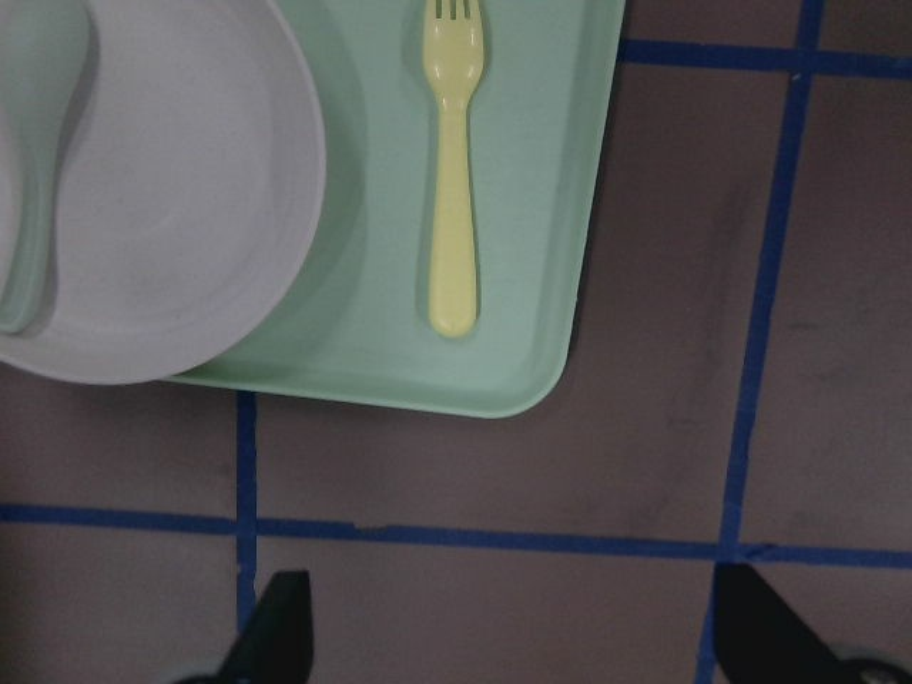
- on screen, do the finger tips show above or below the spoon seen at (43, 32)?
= Below.
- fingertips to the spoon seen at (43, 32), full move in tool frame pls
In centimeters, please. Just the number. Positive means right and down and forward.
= (-18.5, -17.4, 12.7)
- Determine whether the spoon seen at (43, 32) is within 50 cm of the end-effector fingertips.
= Yes.
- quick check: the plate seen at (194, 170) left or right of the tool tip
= left
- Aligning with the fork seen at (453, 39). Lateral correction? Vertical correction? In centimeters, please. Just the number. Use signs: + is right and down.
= (-1.5, -17.3)
